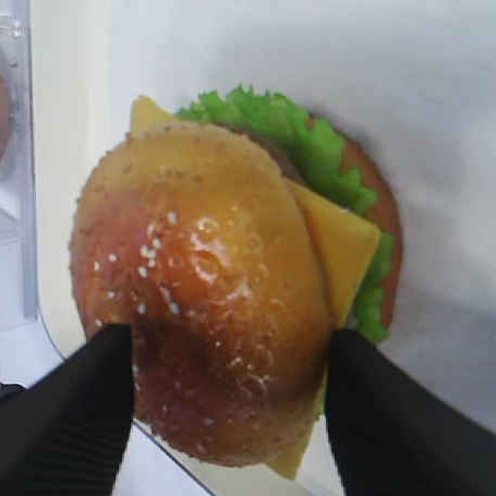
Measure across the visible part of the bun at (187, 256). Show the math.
Actual size ≈ 8.2 cm
Endpoints: (143, 133), (262, 461)
Size in the image = √((262 − 143)² + (461 − 133)²) = 349 px
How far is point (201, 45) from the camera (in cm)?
19.9
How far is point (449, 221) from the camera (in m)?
0.15
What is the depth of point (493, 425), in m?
0.15
